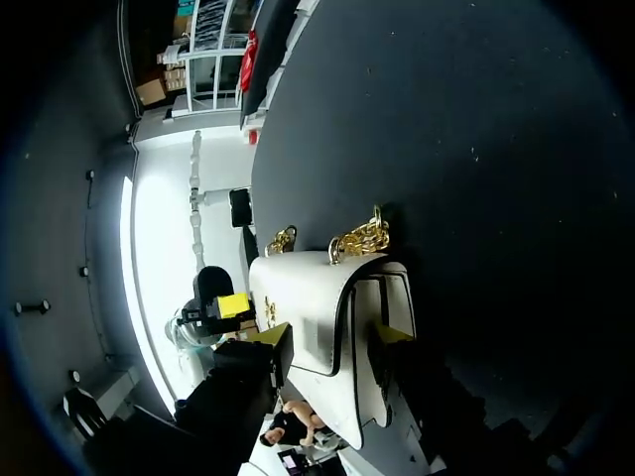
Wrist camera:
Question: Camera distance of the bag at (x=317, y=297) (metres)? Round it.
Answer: ~0.10 m.

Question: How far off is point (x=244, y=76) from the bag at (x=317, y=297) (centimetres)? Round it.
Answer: ~111 cm.

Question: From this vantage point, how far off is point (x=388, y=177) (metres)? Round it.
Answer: ~0.12 m.

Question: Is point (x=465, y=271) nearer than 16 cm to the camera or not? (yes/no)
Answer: Yes.

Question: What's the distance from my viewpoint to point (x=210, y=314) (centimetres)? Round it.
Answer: ~26 cm.

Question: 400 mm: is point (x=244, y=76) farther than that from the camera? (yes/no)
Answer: Yes.

